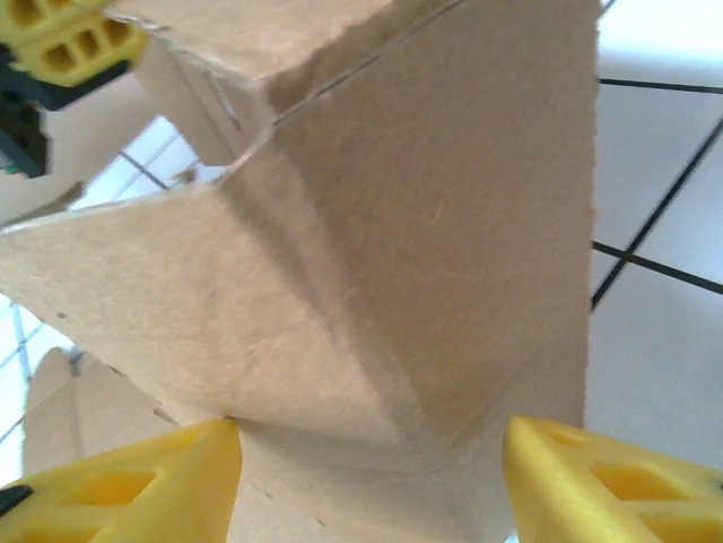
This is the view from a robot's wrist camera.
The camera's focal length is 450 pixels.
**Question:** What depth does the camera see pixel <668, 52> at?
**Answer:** 23.8 centimetres

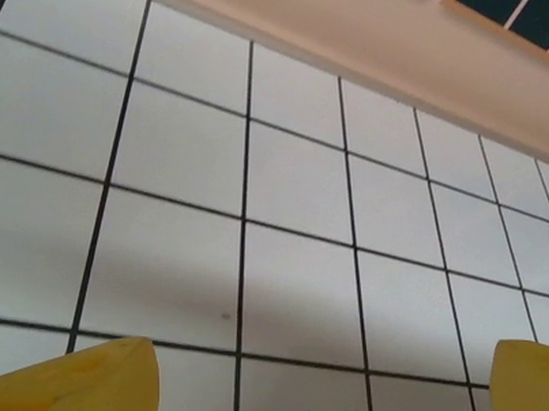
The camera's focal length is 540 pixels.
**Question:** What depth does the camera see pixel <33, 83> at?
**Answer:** 37.8 centimetres

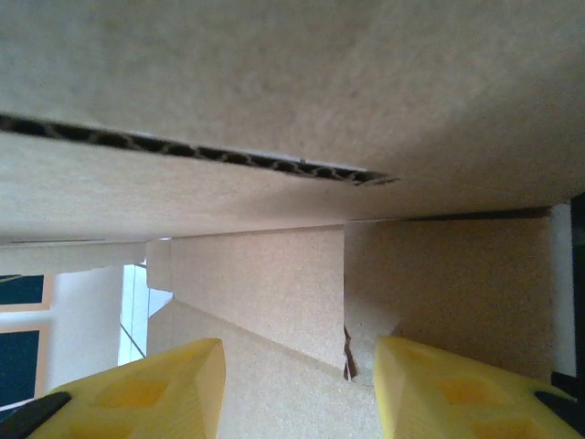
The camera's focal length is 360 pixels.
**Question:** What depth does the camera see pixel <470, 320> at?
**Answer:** 8.5 centimetres

